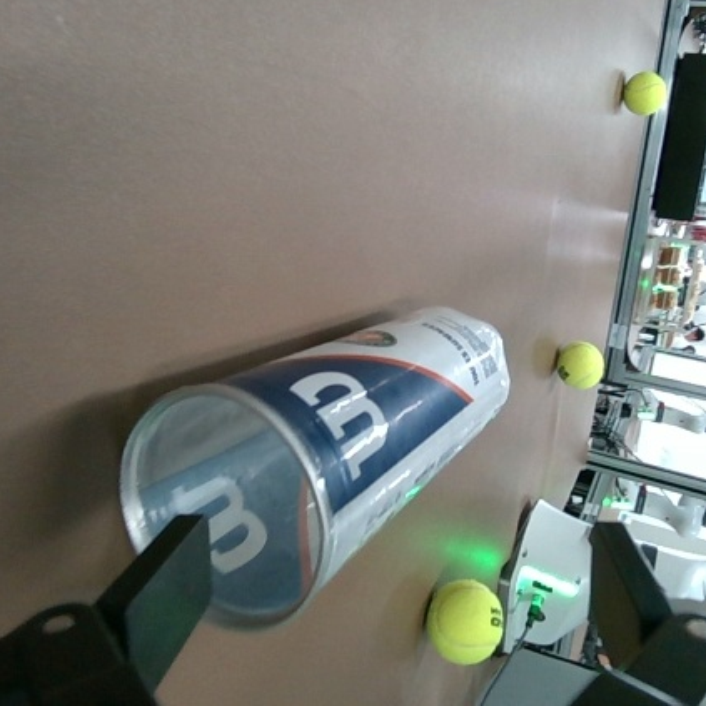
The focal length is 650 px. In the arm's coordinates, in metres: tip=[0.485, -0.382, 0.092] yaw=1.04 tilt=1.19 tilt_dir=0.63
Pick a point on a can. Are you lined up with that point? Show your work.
Can: pixel (297, 451)
Spot straight below the gripper: (120, 460)
Offset right in the picture: about 0.017 m
Offset up in the picture: about 0.009 m
Picture right, in the arm's axes = (cos(yaw), sin(yaw)) = (cos(1.04), sin(1.04)) = (0.506, 0.862)
Picture up, in the arm's axes = (-sin(yaw), cos(yaw)) = (-0.862, 0.506)
Move = offset right * picture right + offset up * picture up = 0.017 * (0.506, 0.862) + 0.009 * (-0.862, 0.506) = (0.001, 0.019) m
New position = tip + move = (0.485, -0.382) + (0.001, 0.019) = (0.486, -0.363) m
Distance to move = sqrt(0.001^2 + 0.019^2) = 0.019 m
Lined up (within 0.02 m)? 0.019 < 0.02, so yes
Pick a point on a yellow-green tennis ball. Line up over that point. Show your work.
Yellow-green tennis ball: pixel (464, 618)
Spot straight below the gripper: (120, 460)
Offset right in the picture: about 0.232 m
Offset up in the picture: about -0.338 m
Picture right, in the arm's axes = (cos(yaw), sin(yaw)) = (cos(1.04), sin(1.04)) = (0.506, 0.862)
Picture up, in the arm's axes = (-sin(yaw), cos(yaw)) = (-0.862, 0.506)
Move = offset right * picture right + offset up * picture up = 0.232 * (0.506, 0.862) + (-0.338) * (-0.862, 0.506) = (0.409, 0.029) m
New position = tip + move = (0.485, -0.382) + (0.409, 0.029) = (0.894, -0.353) m
Distance to move = sqrt(0.409^2 + 0.029^2) = 0.410 m
Lined up before moving (within 0.02 m)? 0.410 >= 0.02, so no
